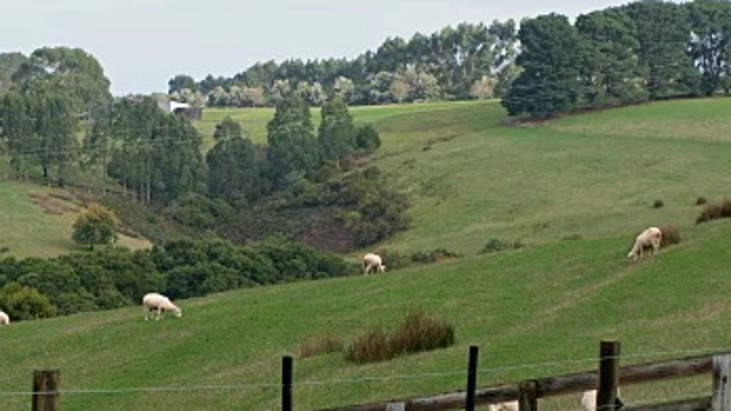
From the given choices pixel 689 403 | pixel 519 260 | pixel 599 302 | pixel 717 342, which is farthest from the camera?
pixel 519 260

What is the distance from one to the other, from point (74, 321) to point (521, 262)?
1520 centimetres

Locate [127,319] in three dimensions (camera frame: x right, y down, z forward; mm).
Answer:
(-7487, 3585, 47090)

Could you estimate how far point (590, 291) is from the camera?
38521 mm

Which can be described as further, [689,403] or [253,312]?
[253,312]

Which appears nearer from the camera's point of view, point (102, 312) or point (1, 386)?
point (1, 386)

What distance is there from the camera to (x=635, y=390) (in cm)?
2653

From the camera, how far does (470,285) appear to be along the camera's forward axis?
42.8 metres

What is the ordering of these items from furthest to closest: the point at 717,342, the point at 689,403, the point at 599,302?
the point at 599,302 → the point at 717,342 → the point at 689,403

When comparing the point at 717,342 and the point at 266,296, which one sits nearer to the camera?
the point at 717,342

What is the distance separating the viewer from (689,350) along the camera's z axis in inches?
1134

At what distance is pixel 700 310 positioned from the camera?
34.0 meters

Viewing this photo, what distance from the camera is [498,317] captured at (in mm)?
37585

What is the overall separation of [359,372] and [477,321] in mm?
6066

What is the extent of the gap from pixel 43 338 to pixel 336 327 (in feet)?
39.1

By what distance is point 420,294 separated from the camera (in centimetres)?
4232

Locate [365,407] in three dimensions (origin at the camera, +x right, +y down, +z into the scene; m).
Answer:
(0.00, 1.74, 12.99)

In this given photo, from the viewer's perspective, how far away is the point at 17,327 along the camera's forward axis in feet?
167

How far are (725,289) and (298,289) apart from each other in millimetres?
16076

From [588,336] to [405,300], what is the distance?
941cm

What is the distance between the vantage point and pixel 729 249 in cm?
4027

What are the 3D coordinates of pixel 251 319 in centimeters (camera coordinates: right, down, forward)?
(-319, 319, 4220)

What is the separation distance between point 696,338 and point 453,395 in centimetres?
1833
